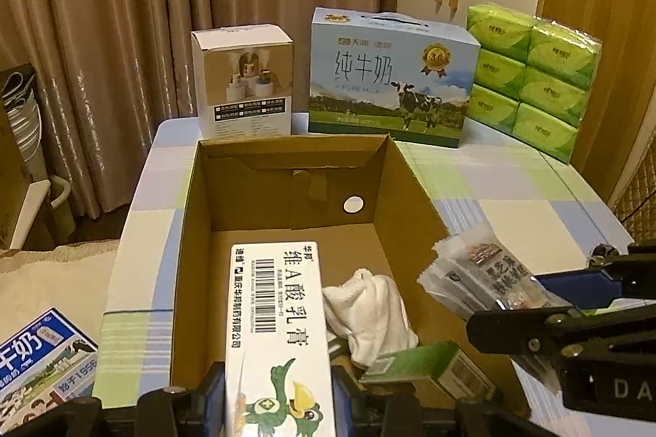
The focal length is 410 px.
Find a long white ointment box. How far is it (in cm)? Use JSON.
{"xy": [278, 331], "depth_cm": 15.4}
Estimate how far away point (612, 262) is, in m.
0.140
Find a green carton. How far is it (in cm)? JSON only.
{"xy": [424, 370], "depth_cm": 24.1}
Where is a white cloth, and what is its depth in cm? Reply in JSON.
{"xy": [369, 309], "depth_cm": 34.6}
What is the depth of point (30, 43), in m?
1.131
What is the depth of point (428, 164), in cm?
62.9
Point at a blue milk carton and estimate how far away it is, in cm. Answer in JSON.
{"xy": [391, 78], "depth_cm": 59.8}
